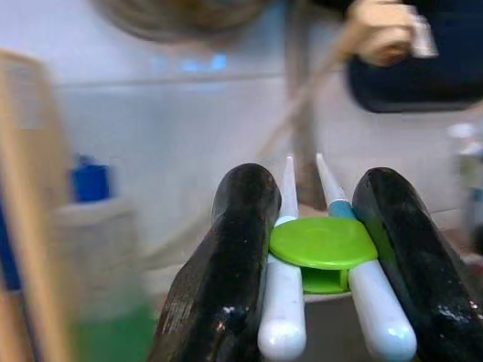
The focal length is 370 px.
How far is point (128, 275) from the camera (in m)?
0.286
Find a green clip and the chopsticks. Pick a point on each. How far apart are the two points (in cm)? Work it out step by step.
Green clip: pixel (323, 242), depth: about 8.2 cm
Chopsticks: pixel (286, 304), depth: about 6.5 cm
Offset across the image: about 1.1 cm
Depth offset = 8.2 - 6.5 = 1.7 cm
Total distance = sqrt(offset across the image^2 + depth offset^2) = sqrt(1.1^2 + 1.7^2) = 2.0 cm
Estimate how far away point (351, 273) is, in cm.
7.5
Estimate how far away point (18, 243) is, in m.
0.257
